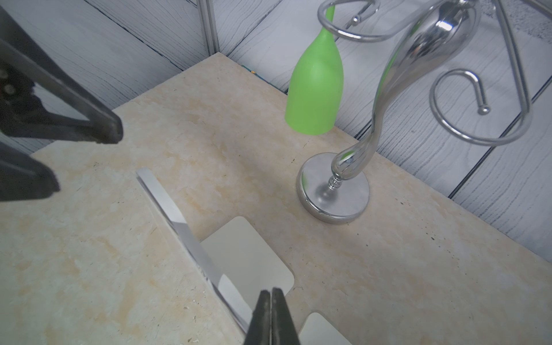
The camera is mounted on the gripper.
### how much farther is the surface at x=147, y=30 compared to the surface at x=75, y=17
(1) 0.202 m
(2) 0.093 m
2

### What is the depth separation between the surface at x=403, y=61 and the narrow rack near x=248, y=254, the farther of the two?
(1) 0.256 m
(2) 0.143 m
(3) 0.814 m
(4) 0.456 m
2

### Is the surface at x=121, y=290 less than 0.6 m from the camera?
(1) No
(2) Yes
2

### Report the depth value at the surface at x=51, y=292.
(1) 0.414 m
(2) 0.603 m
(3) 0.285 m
3

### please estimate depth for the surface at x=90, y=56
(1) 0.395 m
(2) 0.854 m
1

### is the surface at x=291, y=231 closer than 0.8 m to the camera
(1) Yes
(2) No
1

